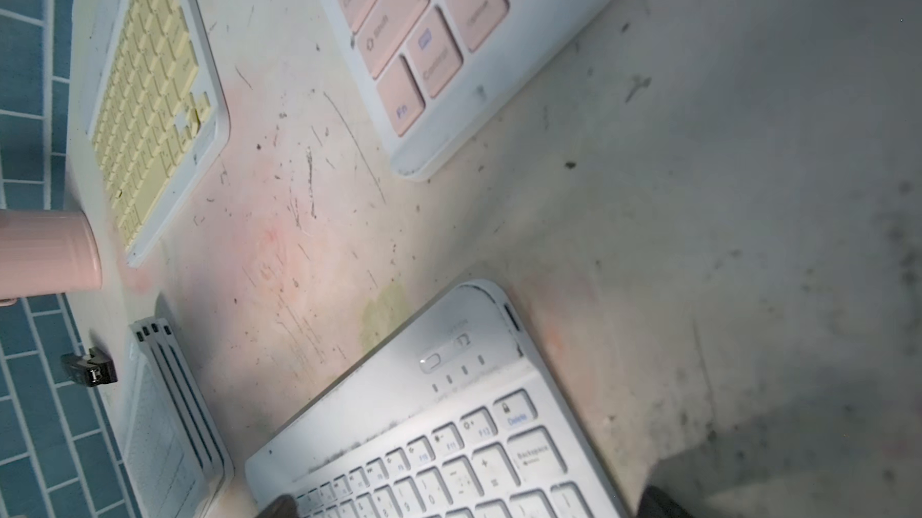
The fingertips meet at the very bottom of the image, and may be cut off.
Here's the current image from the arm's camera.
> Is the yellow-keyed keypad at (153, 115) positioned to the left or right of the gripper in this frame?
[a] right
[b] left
b
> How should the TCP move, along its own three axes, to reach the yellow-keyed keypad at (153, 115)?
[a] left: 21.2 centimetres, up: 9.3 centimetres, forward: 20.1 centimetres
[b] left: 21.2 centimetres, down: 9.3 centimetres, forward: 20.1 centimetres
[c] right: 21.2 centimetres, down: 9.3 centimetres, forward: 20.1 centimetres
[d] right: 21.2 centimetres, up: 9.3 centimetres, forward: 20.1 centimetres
a
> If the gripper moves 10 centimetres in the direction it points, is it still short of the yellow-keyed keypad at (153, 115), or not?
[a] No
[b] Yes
b
